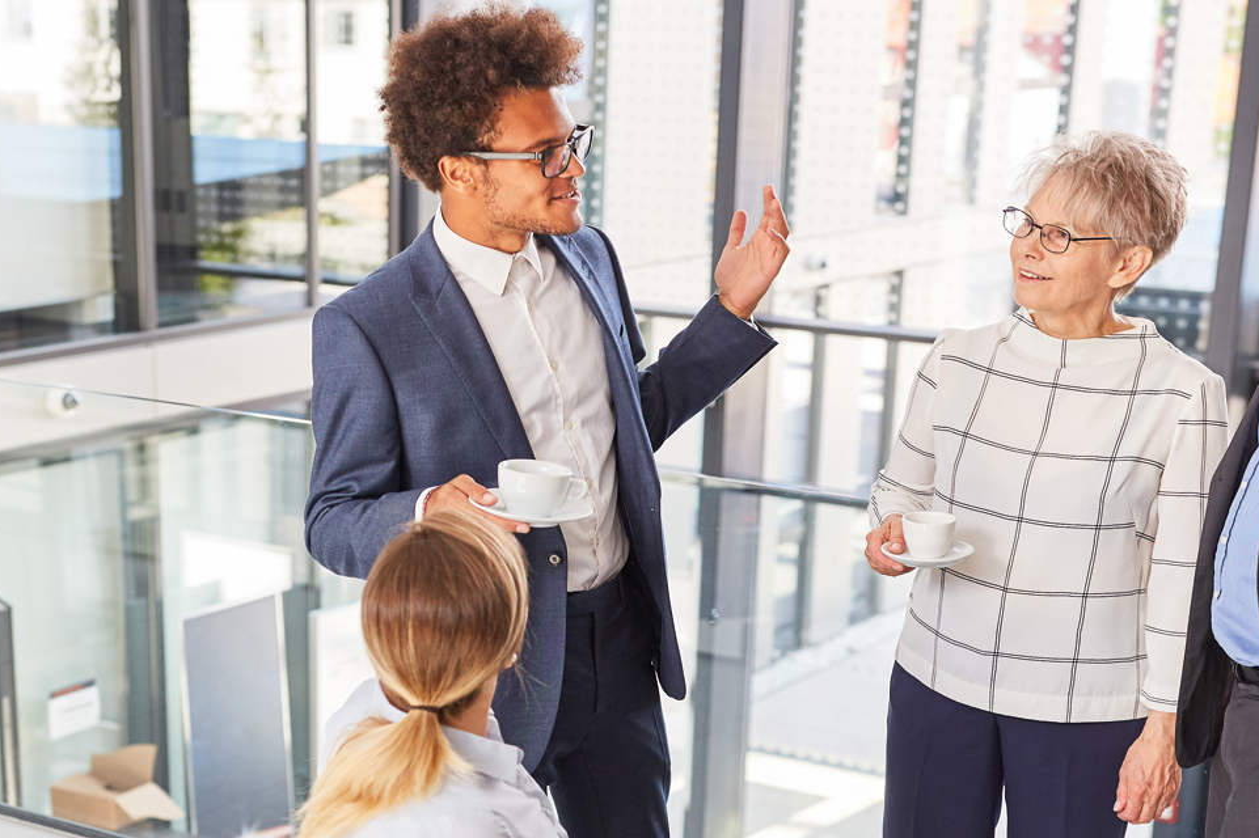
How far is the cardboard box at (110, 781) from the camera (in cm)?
472.3
